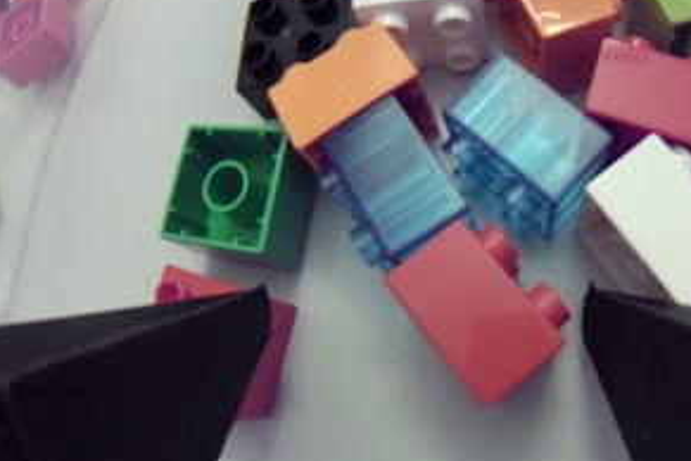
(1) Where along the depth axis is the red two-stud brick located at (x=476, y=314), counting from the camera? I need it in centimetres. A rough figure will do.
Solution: 10 centimetres
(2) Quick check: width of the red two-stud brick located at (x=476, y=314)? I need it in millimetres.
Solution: 19 millimetres
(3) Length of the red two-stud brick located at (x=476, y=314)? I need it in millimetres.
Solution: 31 millimetres
